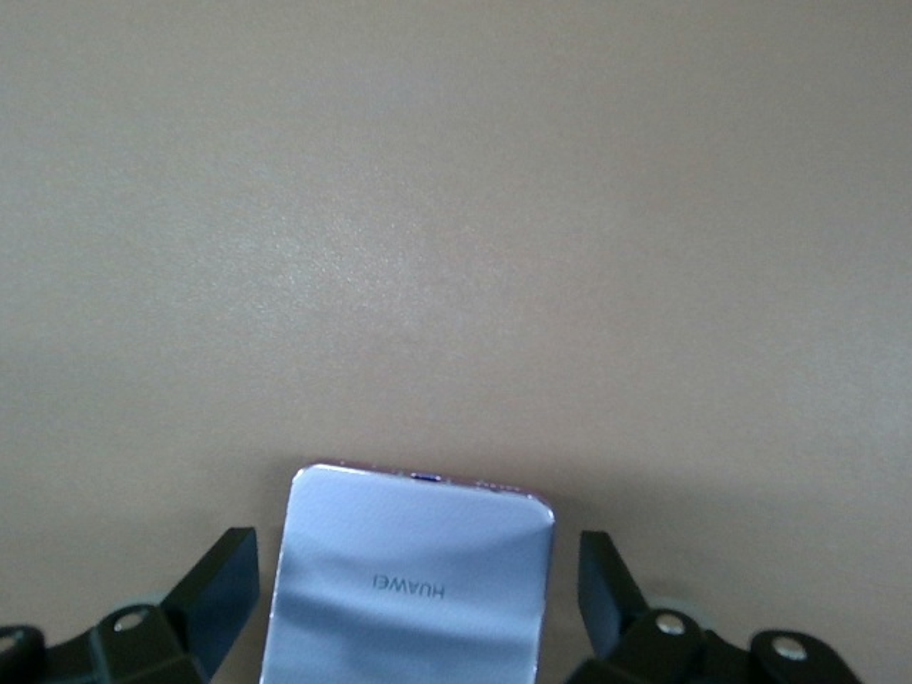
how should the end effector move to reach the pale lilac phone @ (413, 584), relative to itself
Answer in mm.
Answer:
left 2 mm / down 4 mm / back 16 mm
